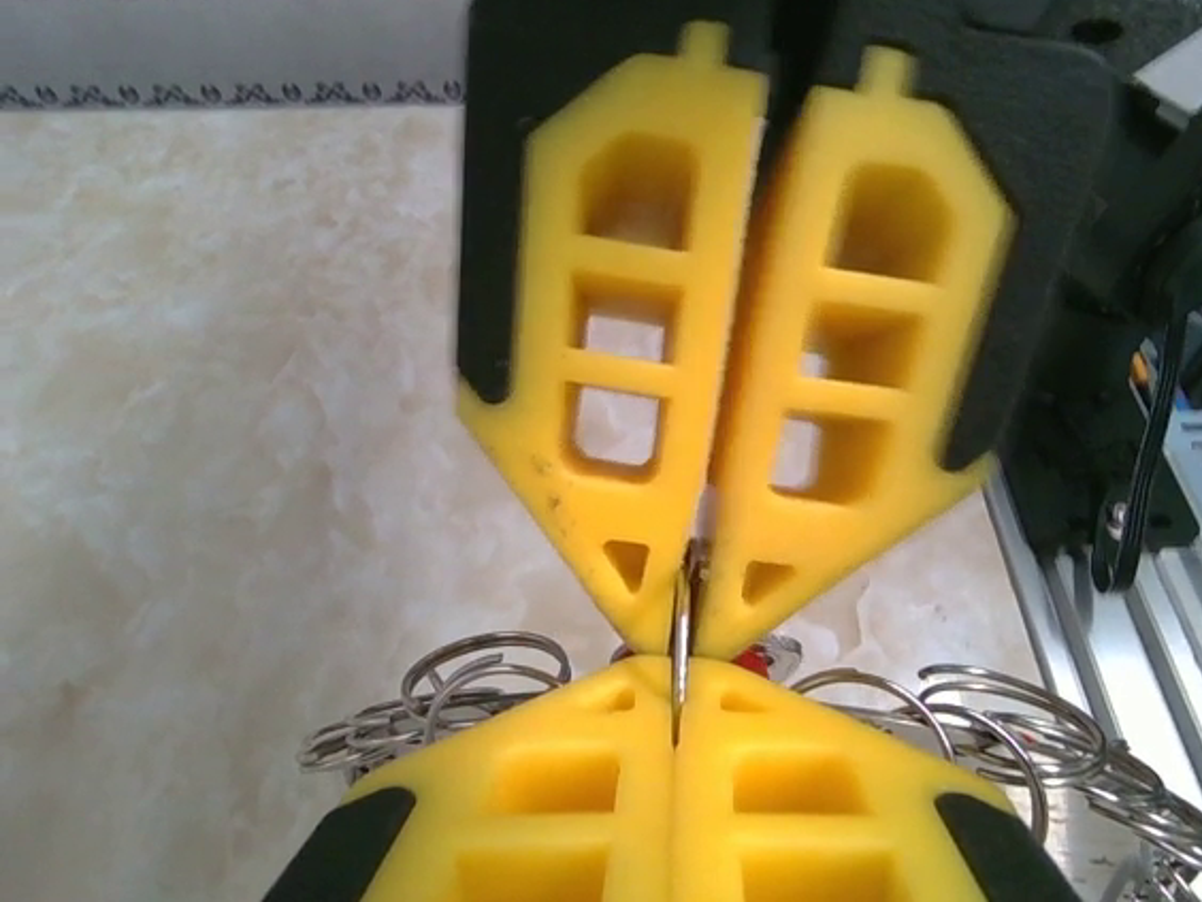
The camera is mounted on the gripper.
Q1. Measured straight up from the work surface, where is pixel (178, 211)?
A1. It's 0.0 cm up.

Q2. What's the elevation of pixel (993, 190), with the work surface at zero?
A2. It's 25.9 cm up.

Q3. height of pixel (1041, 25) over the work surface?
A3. Its height is 27.0 cm.

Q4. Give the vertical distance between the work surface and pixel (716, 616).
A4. It's 22.1 cm up.

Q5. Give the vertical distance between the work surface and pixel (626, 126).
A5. It's 26.3 cm up.

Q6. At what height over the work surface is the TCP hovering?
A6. The tips are 21.2 cm up.

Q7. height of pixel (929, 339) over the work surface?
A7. Its height is 24.7 cm.

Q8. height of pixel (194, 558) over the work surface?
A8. Its height is 0.0 cm.

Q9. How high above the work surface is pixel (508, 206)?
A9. Its height is 25.7 cm.

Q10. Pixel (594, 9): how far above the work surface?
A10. Its height is 27.1 cm.

